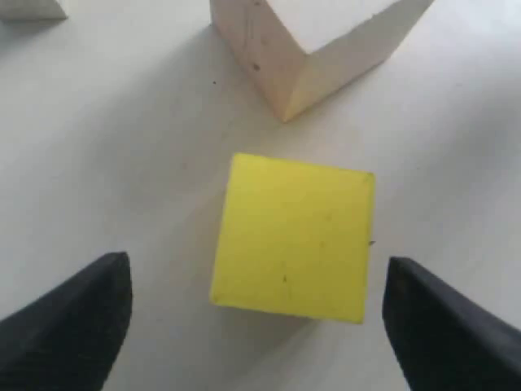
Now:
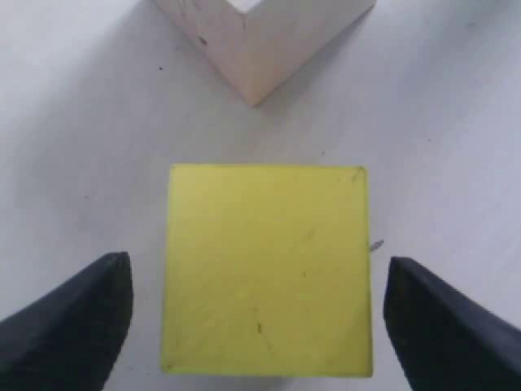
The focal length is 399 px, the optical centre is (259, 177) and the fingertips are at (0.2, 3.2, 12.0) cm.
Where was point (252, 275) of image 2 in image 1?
[284, 240]
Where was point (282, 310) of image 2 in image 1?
[303, 268]
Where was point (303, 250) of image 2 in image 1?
[322, 227]
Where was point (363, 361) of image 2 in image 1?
[357, 312]
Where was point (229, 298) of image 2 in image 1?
[265, 254]
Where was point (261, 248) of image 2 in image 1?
[292, 221]
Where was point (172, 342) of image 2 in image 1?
[220, 281]
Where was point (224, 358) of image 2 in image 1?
[257, 298]
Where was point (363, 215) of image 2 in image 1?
[369, 206]
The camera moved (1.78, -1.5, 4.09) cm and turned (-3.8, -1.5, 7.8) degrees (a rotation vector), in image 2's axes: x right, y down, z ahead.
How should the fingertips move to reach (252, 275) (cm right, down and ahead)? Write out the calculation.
Same point in image 1: (284, 240)
Lens distortion: small
With the camera's turn undone = (284, 240) rotated by (3.8, 1.5, -7.8) degrees = (301, 209)
Shift in y = 209 - 275 = -66 px
Pixels from centre = 209 - 177 = 32 px
Depth = (focal length · move down - pixels from centre · move ahead) / shift = (399 · (-1.5) - 32 · 4.09) / (-66) = (-598.5 - 130.88) / (-66) = -729.38 / (-66) = 11.1 cm
Right of the camera = (x - centre x) · depth / focal length = (252 - 259) · 11.1 / 399 = -0.2 cm
Down from the camera = (y - centre y) · depth / focal length = (275 - 177) · 11.1 / 399 = 2.7 cm
From the fingertips = (right, down, depth) - fingertips = (-0.2, 2.7, 11.1) - (0.2, 3.2, 12.0) = (-0.4, -0.5, -0.9) cm
Is that point where the fingertips would close? yes
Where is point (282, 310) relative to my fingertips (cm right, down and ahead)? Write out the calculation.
Same point in image 1: (303, 268)
Lens distortion: small
With the camera's turn undone = (303, 268) rotated by (3.8, 1.5, -7.8) degrees = (323, 233)
Shift in y = 233 - 310 = -77 px
Pixels from centre = 233 - 177 = 56 px
Depth = (focal length · move down - pixels from centre · move ahead) / shift = (399 · (-1.5) - 56 · 4.09) / (-77) = (-598.5 - 229.04) / (-77) = -827.54 / (-77) = 10.7 cm
Right of the camera = (x - centre x) · depth / focal length = (282 - 259) · 10.7 / 399 = 0.6 cm
Down from the camera = (y - centre y) · depth / focal length = (310 - 177) · 10.7 / 399 = 3.6 cm
From the fingertips = (right, down, depth) - fingertips = (0.6, 3.6, 10.7) - (0.2, 3.2, 12.0) = (0.4, 0.4, -1.3) cm
Is that point where the fingertips would close? yes
